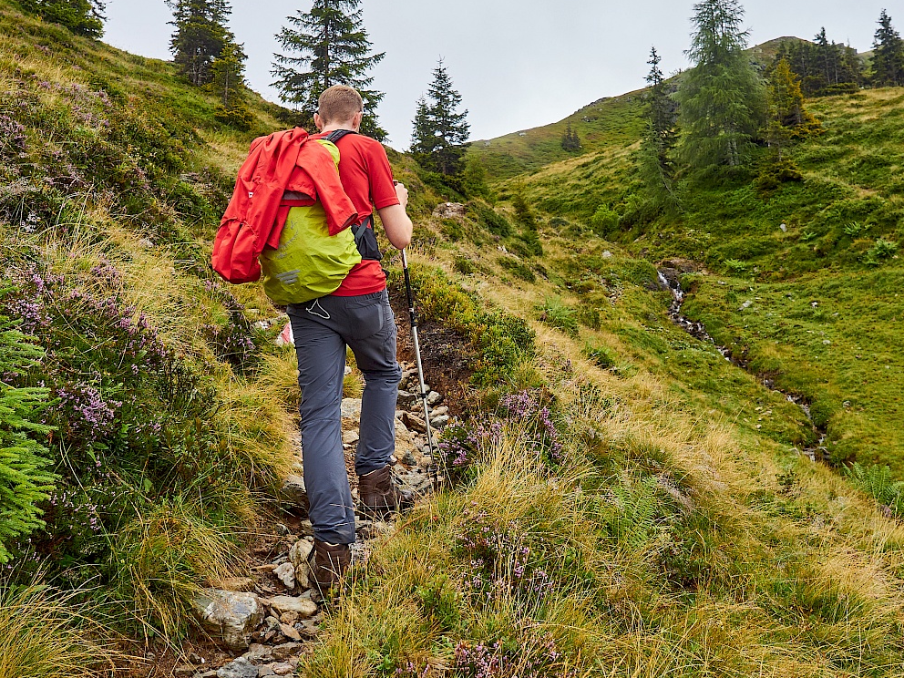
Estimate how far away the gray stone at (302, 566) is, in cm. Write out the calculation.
Edges: (304, 538), (302, 587)
Real size ≈ 32.9 cm
Apparent size = √((304 − 302)² + (587 − 538)²) = 49 px
Focal length ≈ 510 px
Distance from the camera = focal length × real size ÷ apparent size = 510 × 32.9 ÷ 49 = 342.4 cm
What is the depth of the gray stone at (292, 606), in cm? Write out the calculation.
Edges: (267, 599), (317, 609)
Real size ≈ 30.8 cm
Apparent size = √((317 − 267)² + (609 − 599)²) = 51 px
Distance from the camera = focal length × real size ÷ apparent size = 510 × 30.8 ÷ 51 = 308.0 cm
